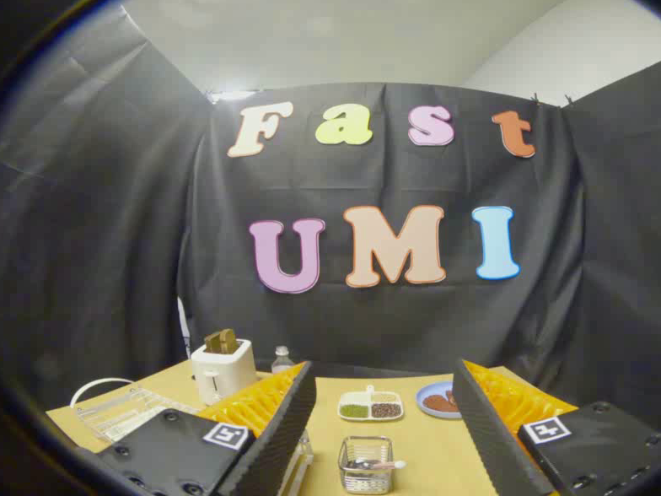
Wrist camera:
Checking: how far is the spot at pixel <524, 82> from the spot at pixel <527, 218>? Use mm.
Looks like 1153 millimeters.
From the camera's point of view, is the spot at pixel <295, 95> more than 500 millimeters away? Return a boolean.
True
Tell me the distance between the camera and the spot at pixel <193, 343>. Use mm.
The spot at pixel <193, 343> sits about 958 millimeters away.
